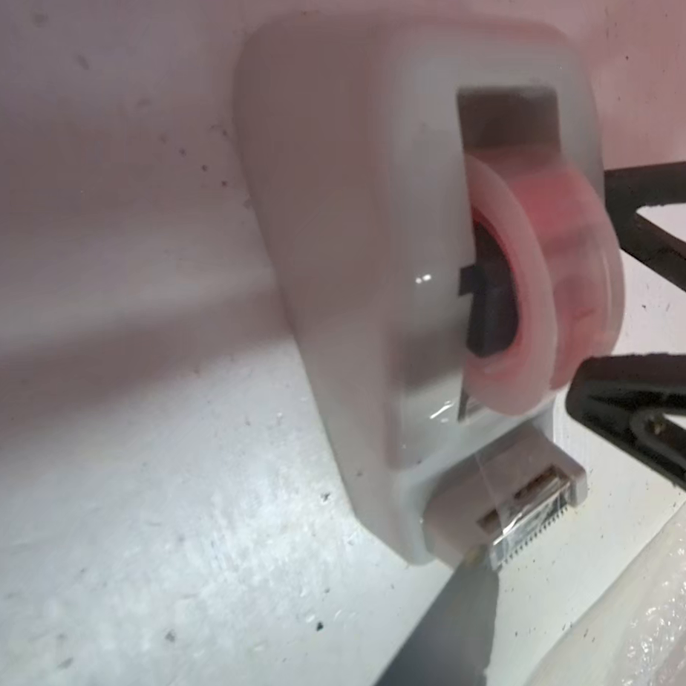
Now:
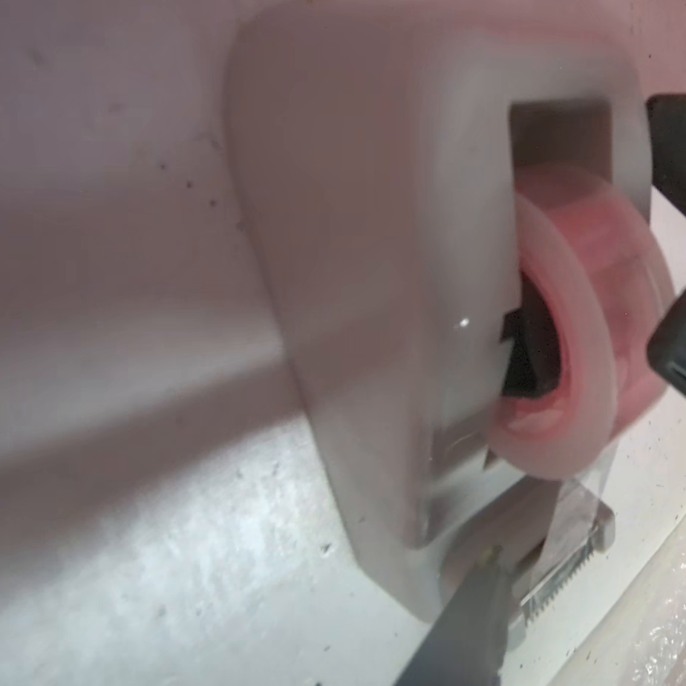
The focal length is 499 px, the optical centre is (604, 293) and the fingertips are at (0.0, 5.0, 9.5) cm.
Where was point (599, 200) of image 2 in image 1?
[553, 173]
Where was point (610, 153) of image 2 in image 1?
[558, 135]
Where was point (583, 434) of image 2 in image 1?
[535, 375]
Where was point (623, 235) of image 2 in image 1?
[574, 207]
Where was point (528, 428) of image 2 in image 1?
[491, 375]
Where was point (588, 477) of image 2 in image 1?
[554, 431]
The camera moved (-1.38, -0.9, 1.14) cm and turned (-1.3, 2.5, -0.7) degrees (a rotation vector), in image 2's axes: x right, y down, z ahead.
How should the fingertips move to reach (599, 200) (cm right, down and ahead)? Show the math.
Same point in image 1: (553, 173)
Lens distortion: small
Corrected for the turn = (553, 173) rotated by (1.3, -2.5, 0.7) degrees = (532, 160)
Disparity in x = 532 − 599 = -67 px
Pixels from centre = 532 − 604 = -72 px
Depth = (focal length × move right − pixels from centre × move ahead) / disparity = (499 × (-1.38) − (-72) × 1.14) / (-67) = (-688.62 − (-82.08)) / (-67) = -606.54 / (-67) = 9.1 cm
Right of the camera = (x − centre x) × depth / focal length = (599 − 604) × 9.1 / 499 = -0.1 cm
Down from the camera = (y − centre y) × depth / focal length = (200 − 293) × 9.1 / 499 = -1.7 cm
Offset = (right, down, depth) − fingertips = (-0.1, -1.7, 9.1) − (0.0, 5.0, 9.5) = (-0.1, -6.7, -0.4) cm
Between the fingers? no
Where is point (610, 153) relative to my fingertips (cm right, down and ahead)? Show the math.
Same point in image 1: (558, 135)
Lens distortion: small
Corrected for the turn = (558, 135) rotated by (1.3, -2.5, 0.7) degrees = (538, 121)
Disparity in x = 538 − 610 = -72 px
Pixels from centre = 538 − 604 = -66 px
Depth = (focal length × move right − pixels from centre × move ahead) / disparity = (499 × (-1.38) − (-66) × 1.14) / (-72) = (-688.62 − (-75.24)) / (-72) = -613.38 / (-72) = 8.5 cm
Right of the camera = (x − centre x) × depth / focal length = (610 − 604) × 8.5 / 499 = 0.1 cm
Down from the camera = (y − centre y) × depth / focal length = (153 − 293) × 8.5 / 499 = -2.4 cm
Offset = (right, down, depth) − fingertips = (0.1, -2.4, 8.5) − (0.0, 5.0, 9.5) = (0.1, -7.4, -1.0) cm
Between the fingers? no
